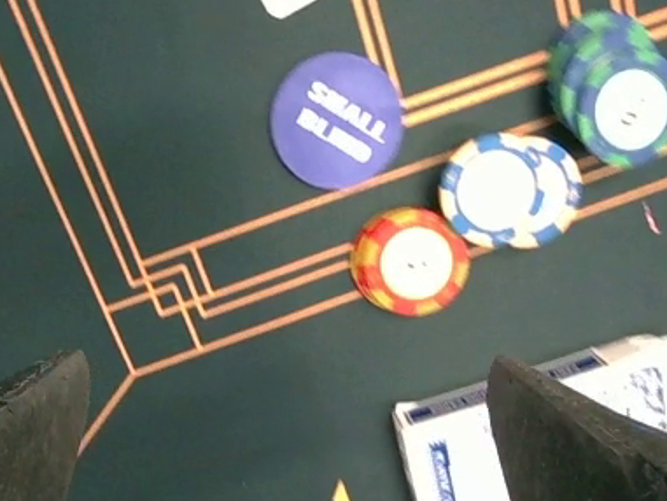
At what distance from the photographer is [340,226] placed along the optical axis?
0.856 feet

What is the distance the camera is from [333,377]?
0.904ft

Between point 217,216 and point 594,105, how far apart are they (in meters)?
0.139

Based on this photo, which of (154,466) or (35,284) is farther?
(154,466)

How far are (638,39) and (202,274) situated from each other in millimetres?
176

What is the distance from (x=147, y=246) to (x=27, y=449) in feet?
0.468

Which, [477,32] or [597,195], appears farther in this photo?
[597,195]

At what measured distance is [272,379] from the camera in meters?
0.271

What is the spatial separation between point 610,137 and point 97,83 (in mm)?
181

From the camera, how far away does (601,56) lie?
0.245 m

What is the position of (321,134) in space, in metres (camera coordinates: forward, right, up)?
(0.248, -0.005, 0.041)

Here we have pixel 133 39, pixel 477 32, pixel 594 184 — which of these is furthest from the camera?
pixel 594 184

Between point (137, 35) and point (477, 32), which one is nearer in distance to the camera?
point (137, 35)

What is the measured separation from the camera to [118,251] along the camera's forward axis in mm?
248

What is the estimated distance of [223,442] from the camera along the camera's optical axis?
0.274 metres

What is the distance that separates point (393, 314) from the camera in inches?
10.76

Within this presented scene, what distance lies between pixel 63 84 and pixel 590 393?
0.757 feet

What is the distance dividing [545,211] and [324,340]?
9.7 cm

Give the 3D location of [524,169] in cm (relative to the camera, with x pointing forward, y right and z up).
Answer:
(25.1, 6.8, 2.9)

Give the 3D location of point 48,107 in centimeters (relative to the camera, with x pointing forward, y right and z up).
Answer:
(23.3, -9.8, 4.9)

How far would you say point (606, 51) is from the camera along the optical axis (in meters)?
0.245

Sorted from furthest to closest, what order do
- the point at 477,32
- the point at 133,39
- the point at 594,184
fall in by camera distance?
1. the point at 594,184
2. the point at 477,32
3. the point at 133,39

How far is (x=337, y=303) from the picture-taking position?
26.8 cm
